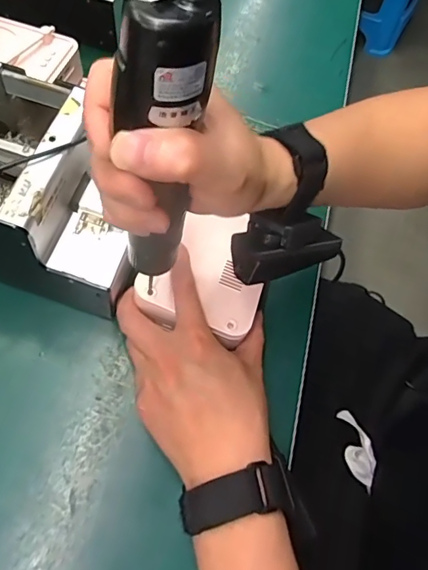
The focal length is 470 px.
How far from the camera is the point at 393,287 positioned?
133.7cm

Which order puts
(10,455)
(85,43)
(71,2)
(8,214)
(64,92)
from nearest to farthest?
(8,214) → (64,92) → (10,455) → (71,2) → (85,43)

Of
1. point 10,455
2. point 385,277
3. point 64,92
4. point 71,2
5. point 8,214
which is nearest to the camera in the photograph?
point 8,214

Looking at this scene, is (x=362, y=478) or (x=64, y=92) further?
(x=362, y=478)

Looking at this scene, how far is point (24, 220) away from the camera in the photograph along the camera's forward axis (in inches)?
11.67

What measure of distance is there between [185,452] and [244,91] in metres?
0.395

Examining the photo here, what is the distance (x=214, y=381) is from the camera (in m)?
0.348

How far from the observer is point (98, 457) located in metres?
0.402

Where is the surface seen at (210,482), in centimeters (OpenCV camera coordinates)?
(-0.4, 11.4, 33.7)

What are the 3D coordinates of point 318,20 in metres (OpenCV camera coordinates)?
(0.151, -0.376, 0.596)

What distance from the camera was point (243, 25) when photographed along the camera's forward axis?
569mm

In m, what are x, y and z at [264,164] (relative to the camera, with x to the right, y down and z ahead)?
(0.027, -0.068, 0.249)

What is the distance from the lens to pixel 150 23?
5.65 inches

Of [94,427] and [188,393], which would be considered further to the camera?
[94,427]

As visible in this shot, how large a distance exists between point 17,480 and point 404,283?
45.52 inches

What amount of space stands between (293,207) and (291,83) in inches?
13.37

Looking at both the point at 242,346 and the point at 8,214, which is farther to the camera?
the point at 242,346

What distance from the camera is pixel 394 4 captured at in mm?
1390

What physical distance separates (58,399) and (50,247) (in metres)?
0.127

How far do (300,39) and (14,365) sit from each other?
1.709ft

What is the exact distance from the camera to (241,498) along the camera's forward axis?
1.071 feet

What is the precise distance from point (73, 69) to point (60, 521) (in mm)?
378

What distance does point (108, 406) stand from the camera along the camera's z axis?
1.356ft
